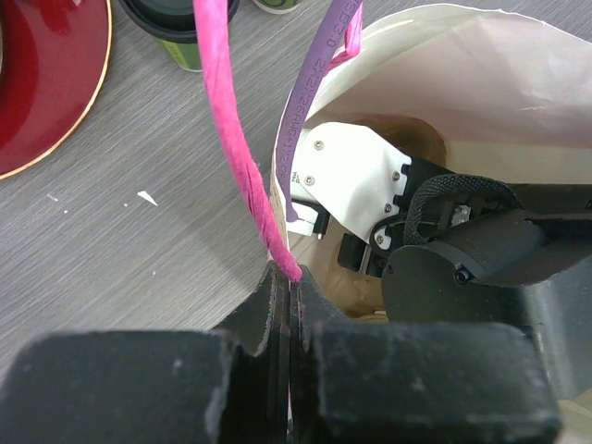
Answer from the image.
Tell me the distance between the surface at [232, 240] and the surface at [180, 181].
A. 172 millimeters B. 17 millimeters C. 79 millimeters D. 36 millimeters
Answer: C.
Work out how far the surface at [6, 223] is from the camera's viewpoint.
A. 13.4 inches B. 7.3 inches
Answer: A.
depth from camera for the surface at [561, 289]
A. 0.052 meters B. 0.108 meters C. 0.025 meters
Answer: B.
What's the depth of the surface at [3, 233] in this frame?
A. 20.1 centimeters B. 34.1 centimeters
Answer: B.
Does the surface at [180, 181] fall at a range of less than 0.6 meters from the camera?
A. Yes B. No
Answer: A.
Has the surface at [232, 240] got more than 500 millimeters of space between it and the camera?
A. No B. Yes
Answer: A.
